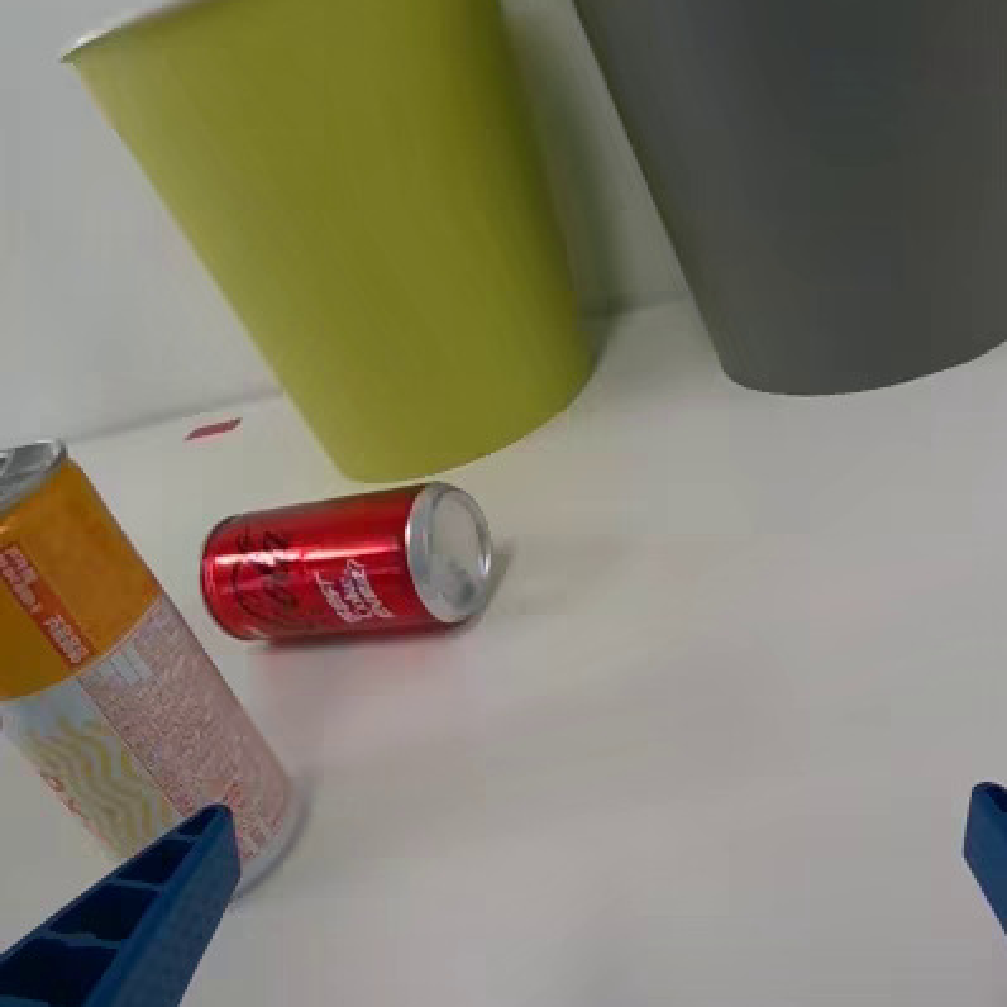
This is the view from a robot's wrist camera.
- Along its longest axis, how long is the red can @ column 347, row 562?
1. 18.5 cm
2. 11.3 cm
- 2
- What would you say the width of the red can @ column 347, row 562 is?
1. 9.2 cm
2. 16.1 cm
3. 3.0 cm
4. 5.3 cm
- 4
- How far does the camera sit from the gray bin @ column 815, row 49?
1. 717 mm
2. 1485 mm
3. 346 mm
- 3
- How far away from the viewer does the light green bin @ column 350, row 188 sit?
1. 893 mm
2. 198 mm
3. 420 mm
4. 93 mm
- 3
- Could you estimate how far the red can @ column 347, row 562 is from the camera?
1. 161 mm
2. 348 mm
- 2
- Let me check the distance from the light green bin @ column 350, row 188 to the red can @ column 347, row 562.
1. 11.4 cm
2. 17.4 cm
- 2
